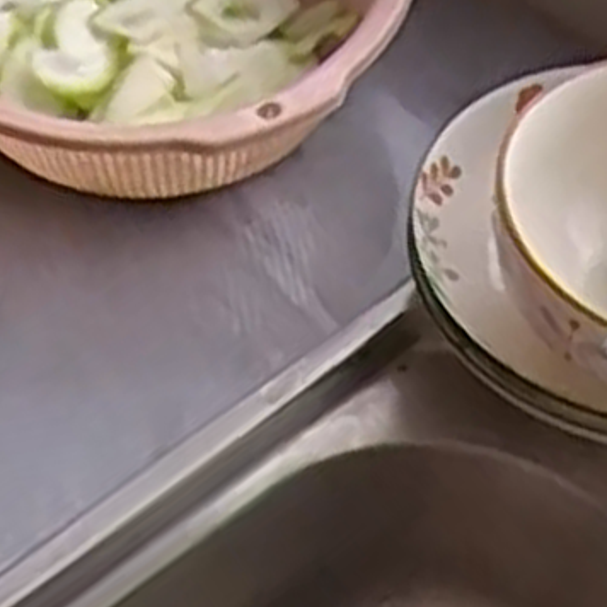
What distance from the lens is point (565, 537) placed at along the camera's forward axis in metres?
0.56

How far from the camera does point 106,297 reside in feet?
1.84

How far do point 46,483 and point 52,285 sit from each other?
9.4 centimetres

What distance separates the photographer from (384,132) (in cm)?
61.9

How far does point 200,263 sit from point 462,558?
0.17 meters

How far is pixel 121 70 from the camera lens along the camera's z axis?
1.902 ft

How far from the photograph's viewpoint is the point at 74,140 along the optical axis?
20.05 inches

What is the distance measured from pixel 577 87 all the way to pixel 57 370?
0.737 feet

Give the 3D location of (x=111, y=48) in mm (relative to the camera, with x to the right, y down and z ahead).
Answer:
(-82, -109, 587)

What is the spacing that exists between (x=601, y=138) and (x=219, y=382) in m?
0.17

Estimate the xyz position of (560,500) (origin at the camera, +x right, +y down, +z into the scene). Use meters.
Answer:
(0.102, 0.079, 0.552)

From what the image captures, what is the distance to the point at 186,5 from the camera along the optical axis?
0.61 metres

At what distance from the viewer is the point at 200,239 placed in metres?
0.58

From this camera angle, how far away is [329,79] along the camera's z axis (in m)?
0.53

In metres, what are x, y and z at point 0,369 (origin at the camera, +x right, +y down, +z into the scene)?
(-0.121, 0.026, 0.541)

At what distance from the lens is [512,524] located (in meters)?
0.56
